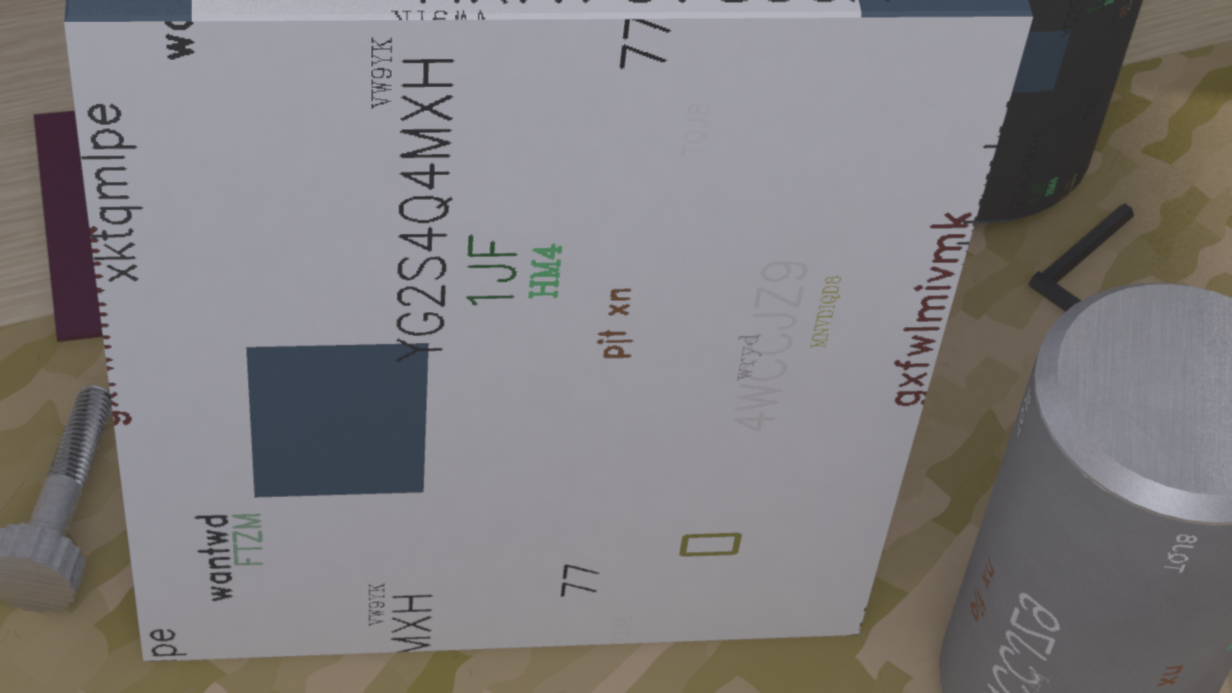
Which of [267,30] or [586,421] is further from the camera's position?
[586,421]

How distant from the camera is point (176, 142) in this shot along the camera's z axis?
0.461 metres

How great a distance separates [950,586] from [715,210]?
7.06 inches

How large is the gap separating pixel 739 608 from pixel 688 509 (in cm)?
4.5

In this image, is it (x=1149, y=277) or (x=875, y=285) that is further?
(x=1149, y=277)

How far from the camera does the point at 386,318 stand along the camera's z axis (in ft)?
1.662

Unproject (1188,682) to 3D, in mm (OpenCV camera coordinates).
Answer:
(130, 76, 552)

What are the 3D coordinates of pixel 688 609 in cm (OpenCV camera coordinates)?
(1.8, 6.5, 60.2)

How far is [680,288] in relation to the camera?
1.667 feet

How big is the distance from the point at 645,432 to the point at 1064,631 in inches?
4.07

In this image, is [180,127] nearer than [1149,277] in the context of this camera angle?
Yes

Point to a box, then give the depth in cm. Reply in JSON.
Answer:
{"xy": [523, 307], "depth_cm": 50.8}

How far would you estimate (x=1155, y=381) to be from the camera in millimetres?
520

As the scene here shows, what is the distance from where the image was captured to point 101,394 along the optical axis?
24.76 inches

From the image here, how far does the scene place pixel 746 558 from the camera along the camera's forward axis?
587 millimetres

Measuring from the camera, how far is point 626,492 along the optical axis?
1.842ft

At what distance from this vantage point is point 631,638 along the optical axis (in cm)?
60.9
